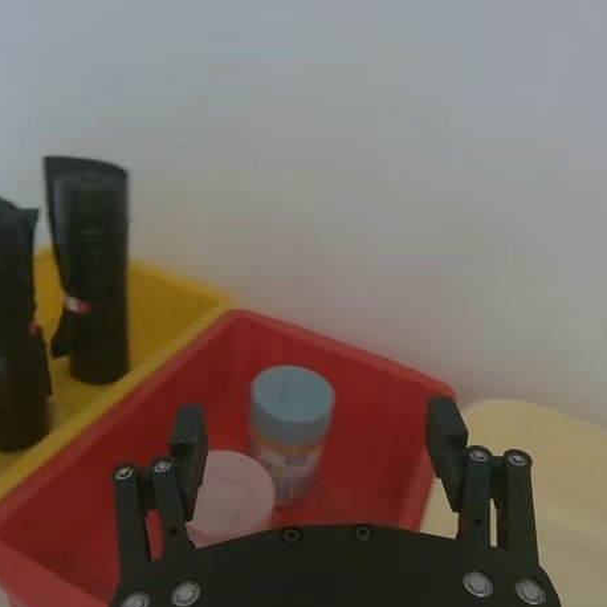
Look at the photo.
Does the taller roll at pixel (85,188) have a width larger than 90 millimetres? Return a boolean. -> False
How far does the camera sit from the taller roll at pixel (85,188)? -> I'd say 315 millimetres.
